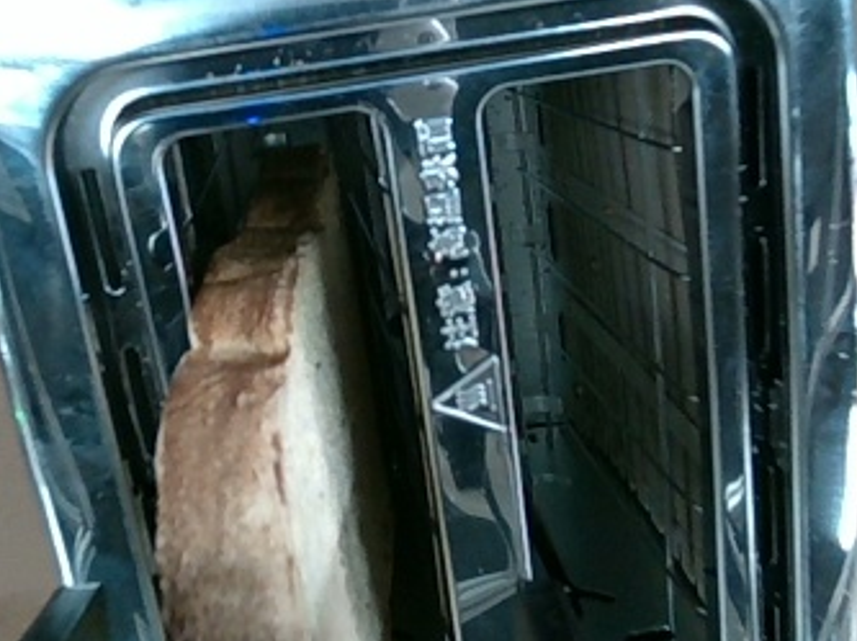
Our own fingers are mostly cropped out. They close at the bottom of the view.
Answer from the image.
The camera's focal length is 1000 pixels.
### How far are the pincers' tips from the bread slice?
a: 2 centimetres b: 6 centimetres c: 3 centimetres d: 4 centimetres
d

